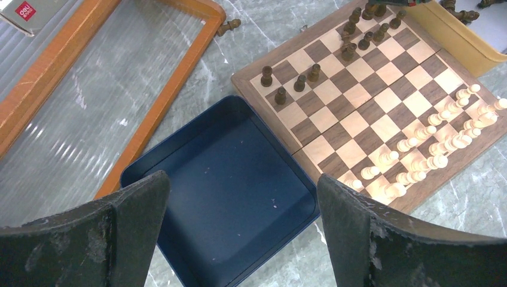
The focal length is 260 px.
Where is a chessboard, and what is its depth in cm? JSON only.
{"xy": [379, 107], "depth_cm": 35.8}
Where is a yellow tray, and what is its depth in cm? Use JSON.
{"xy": [458, 39], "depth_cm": 36.6}
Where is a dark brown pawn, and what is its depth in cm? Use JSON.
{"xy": [266, 79], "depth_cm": 35.8}
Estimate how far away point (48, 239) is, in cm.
6.1
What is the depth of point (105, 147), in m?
0.37
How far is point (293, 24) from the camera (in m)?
0.42
